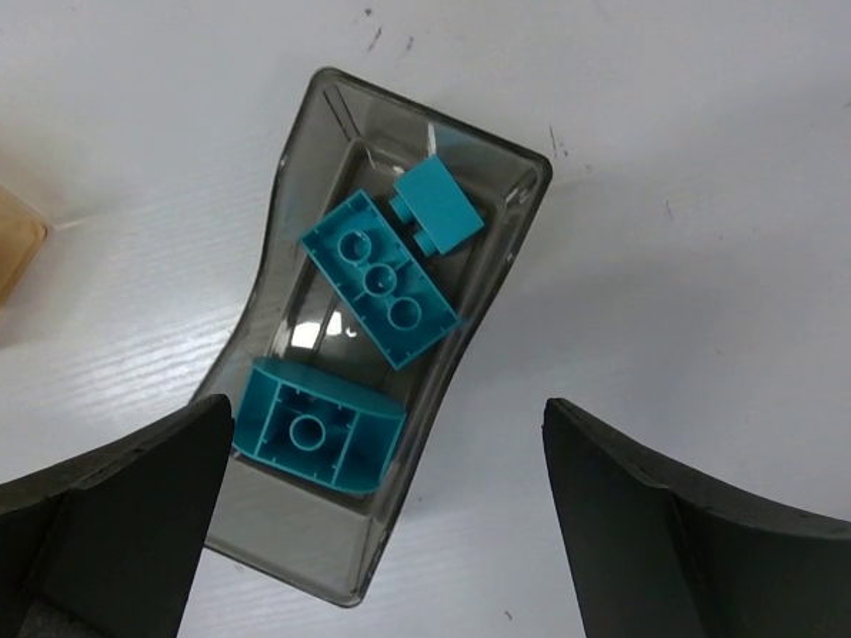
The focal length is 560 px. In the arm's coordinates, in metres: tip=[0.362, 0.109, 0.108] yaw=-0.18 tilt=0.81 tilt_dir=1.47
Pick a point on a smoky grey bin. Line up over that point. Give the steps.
Smoky grey bin: at (301, 550)
Where the gripper would land: (412, 369)
Error right in the image ≈ -0.037 m
Error up in the image ≈ -0.062 m
Image right, in the arm's axes = (cos(yaw), sin(yaw)) = (cos(-0.18), sin(-0.18)) = (0.984, -0.179)
Image up, in the arm's axes = (-sin(yaw), cos(yaw)) = (0.179, 0.984)
Move = error right × image right + error up × image up = -0.037 × (0.984, -0.179) + (-0.062) × (0.179, 0.984) = (-0.048, -0.054) m
New position = tip + move = (0.362, 0.109) + (-0.048, -0.054) = (0.314, 0.055) m
Length of the move = √((-0.048)² + (-0.054)²) = 0.072 m
Lined up already (within 0.02 m)? 0.072 ≥ 0.02, so no
